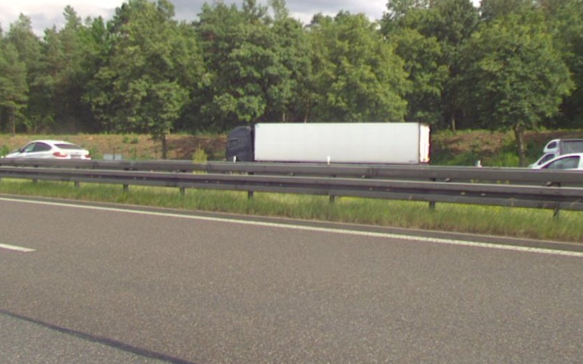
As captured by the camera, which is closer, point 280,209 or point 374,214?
point 374,214

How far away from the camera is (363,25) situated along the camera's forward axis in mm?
61554

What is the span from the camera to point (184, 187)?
1491cm

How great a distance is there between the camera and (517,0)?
71796mm

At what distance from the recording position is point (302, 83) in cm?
6476

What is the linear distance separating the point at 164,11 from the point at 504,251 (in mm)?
62439

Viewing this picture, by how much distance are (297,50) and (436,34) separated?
13.8 metres

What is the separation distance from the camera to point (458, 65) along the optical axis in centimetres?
6615

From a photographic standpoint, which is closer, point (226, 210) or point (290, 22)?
point (226, 210)

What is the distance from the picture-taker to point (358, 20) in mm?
60505

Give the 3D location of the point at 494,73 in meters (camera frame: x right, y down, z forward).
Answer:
(15.36, -8.08, 54.13)

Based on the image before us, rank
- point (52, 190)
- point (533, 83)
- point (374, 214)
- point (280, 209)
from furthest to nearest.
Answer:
point (533, 83)
point (52, 190)
point (280, 209)
point (374, 214)

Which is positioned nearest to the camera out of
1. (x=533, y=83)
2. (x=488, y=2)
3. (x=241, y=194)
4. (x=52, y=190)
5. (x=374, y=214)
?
(x=374, y=214)

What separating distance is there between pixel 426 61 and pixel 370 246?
5621 centimetres

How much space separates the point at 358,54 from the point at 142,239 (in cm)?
5075

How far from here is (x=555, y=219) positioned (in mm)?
10252

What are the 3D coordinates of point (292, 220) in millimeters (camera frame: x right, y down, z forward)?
(1, 651, 12535)

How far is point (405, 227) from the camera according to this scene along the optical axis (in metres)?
11.1

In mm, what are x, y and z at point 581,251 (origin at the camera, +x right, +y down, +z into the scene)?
(3829, 871, 9646)

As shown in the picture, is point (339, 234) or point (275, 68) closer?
point (339, 234)

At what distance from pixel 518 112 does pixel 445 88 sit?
15912mm

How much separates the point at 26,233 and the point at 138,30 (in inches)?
2205

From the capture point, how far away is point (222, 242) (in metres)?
9.92
